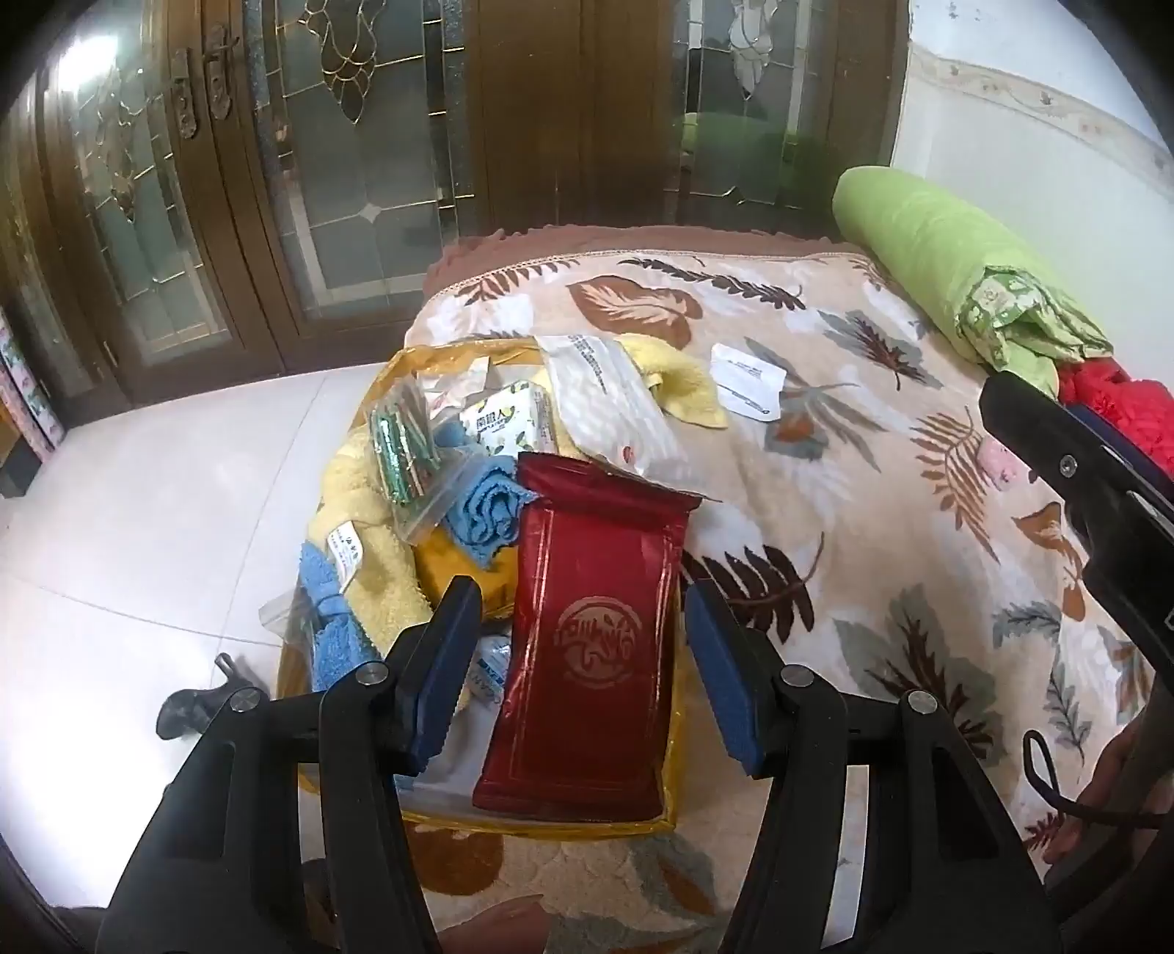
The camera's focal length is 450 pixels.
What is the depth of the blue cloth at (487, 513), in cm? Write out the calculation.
Physical size: about 4.7 cm
Edge pixels: (468, 555), (514, 459)
Apparent size = sqrt((514 - 468)^2 + (555 - 459)^2) = 106 px
Distance from the camera = focal length * physical size / apparent size = 450 * 4.7 / 106 = 20.0 cm
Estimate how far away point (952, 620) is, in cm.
22.4
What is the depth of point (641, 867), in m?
0.15
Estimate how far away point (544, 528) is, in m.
0.18
